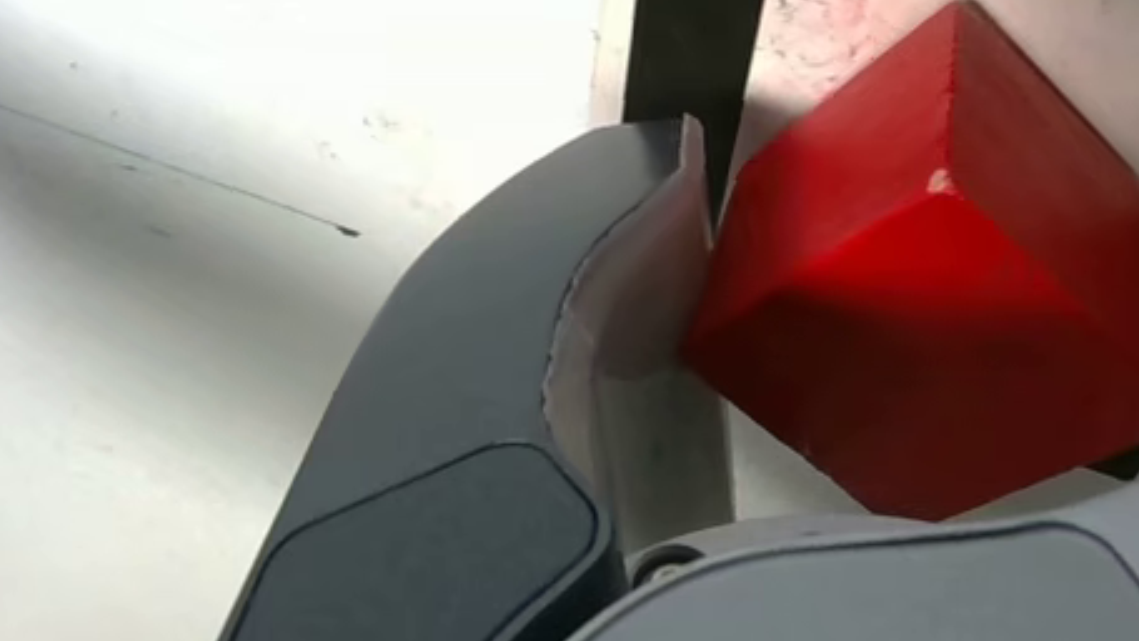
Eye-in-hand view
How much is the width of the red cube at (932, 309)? 0.056 m
